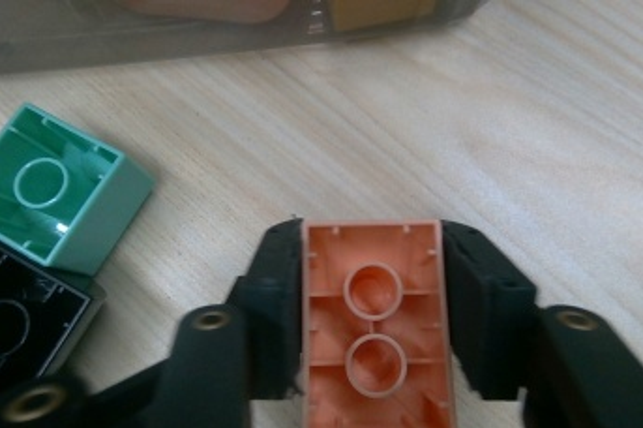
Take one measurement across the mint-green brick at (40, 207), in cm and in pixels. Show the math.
Physical span ≈ 3.2 cm
Opposite edges: (14, 249), (87, 133)
Span in the image = √((87 - 14)² + (249 - 133)²) = 137 px
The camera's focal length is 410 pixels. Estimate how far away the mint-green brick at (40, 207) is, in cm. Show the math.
Distance = focal length · physical span / span in the image = 410 · 3.2 / 137 = 9.6 cm
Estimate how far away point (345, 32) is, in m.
0.131
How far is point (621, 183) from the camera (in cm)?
12.2
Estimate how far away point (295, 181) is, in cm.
12.2
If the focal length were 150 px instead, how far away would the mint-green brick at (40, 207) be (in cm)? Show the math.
Distance = focal length · physical span / span in the image = 150 · 3.2 / 137 = 3.5 cm
